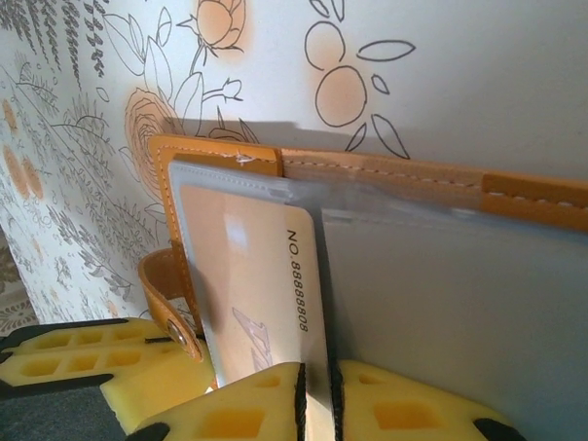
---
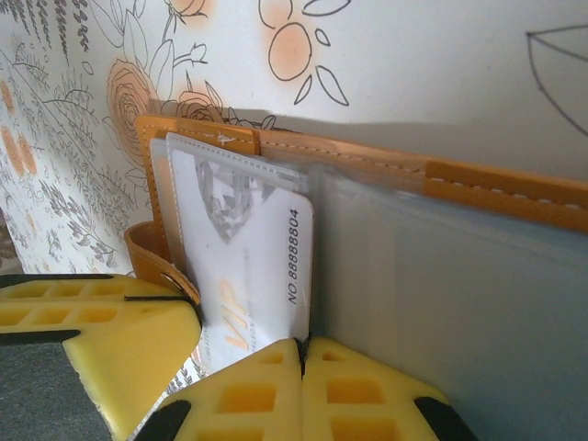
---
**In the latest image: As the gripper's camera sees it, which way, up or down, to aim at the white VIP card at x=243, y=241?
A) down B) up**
B) up

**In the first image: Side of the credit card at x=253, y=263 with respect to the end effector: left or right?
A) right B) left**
B) left

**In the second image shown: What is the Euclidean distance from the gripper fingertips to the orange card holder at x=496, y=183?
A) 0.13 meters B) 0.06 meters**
B) 0.06 meters

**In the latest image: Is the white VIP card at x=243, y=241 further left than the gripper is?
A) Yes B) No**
A) Yes

